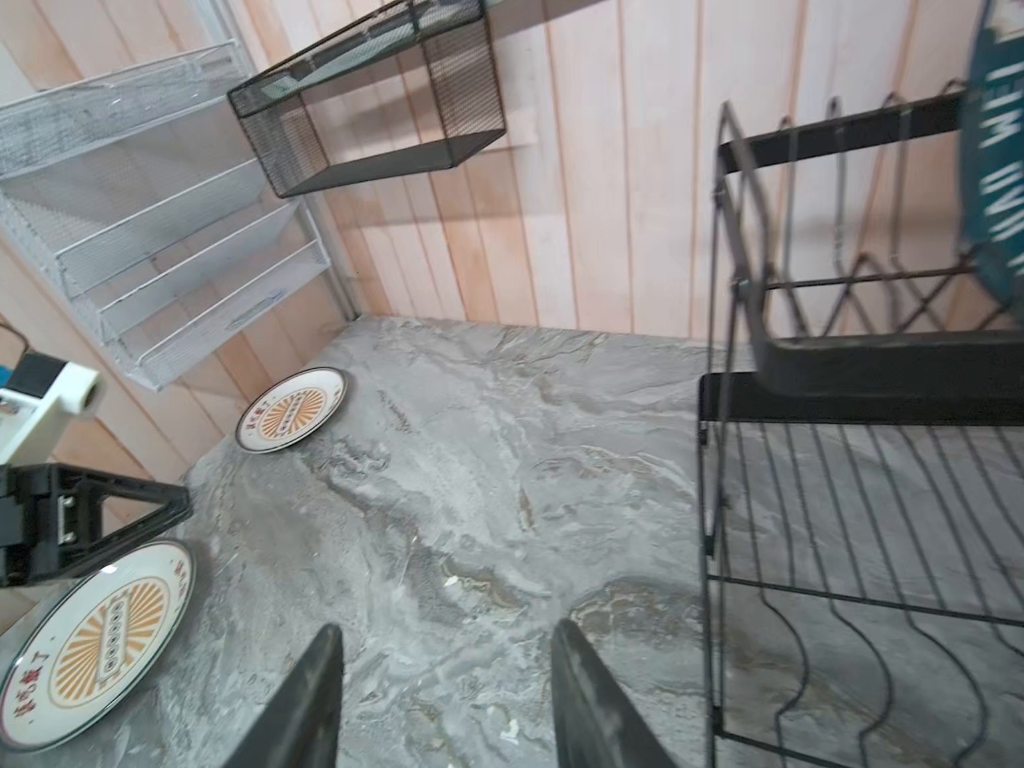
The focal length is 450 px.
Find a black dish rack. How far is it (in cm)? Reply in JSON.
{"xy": [439, 26], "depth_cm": 41.5}
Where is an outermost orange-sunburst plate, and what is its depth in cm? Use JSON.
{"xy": [88, 653], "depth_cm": 45.8}
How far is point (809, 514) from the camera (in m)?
0.336
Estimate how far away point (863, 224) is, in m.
0.406
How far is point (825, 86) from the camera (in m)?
0.374
